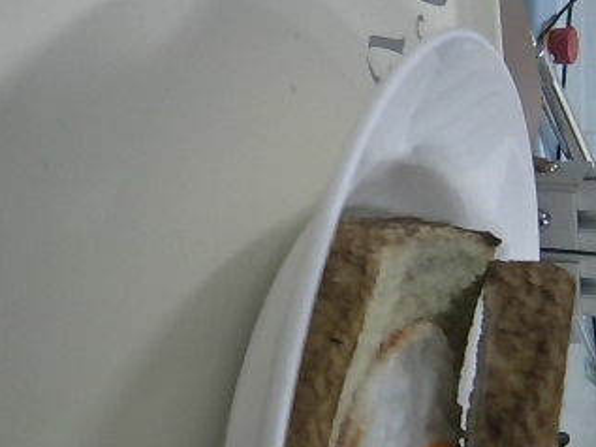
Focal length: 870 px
Give me the depth of the spot at pixel (91, 15). (Unit: centimetres) Format: JSON
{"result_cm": 16.7}
Which is closest to the camera between the spot at pixel (53, 209) and the spot at pixel (303, 14)? Format: JSON
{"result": "spot at pixel (53, 209)"}
How much extra distance from the camera does the spot at pixel (403, 228) have compared with the spot at pixel (0, 216), in centimetres? Format: JSON
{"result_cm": 4.4}
Is the spot at pixel (493, 196) further back in the scene than the spot at pixel (192, 402)? Format: JSON
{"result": true}
